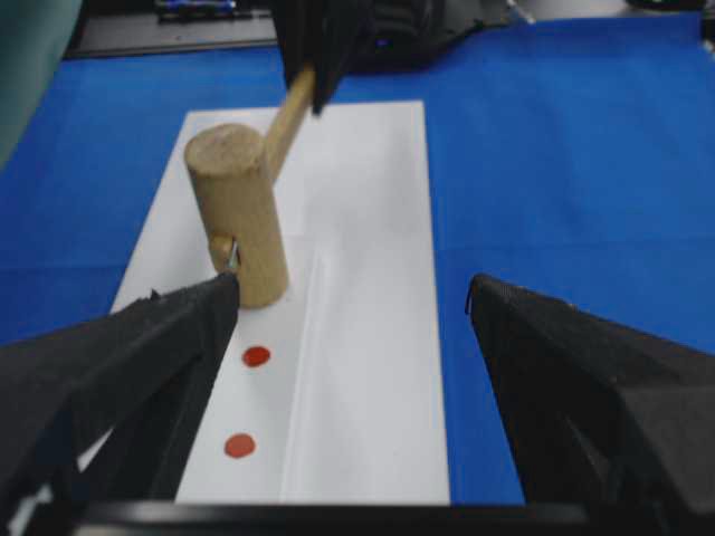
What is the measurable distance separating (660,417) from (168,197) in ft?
1.745

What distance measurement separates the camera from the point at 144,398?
11.5cm

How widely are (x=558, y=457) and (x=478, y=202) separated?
436 mm

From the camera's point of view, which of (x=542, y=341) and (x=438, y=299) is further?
(x=438, y=299)

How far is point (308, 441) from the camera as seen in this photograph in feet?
1.309

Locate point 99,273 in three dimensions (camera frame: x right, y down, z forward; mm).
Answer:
(-180, 7, 521)

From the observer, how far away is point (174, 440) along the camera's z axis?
13.1 cm

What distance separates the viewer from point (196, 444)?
38.3 cm

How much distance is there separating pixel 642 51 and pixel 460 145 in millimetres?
246

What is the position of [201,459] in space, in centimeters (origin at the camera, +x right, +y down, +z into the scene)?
(-7.6, 10.4, 37.6)

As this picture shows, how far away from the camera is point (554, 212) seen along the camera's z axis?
53.5cm

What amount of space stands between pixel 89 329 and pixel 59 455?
0.102 feet

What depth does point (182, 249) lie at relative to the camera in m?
0.530

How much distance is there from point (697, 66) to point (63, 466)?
0.728m

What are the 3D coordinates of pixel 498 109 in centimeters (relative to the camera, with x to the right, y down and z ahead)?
(13.9, -14.0, 64.5)

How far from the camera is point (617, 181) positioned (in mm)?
558

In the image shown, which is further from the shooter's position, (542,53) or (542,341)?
(542,53)

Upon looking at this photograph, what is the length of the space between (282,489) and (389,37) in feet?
1.651

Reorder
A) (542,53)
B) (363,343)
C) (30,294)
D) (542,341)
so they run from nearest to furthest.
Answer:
(542,341), (363,343), (30,294), (542,53)

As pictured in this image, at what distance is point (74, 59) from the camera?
78.4 centimetres

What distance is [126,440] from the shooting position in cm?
13.1

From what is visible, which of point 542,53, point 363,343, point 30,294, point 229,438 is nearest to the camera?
point 229,438

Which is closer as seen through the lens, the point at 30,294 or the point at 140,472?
the point at 140,472
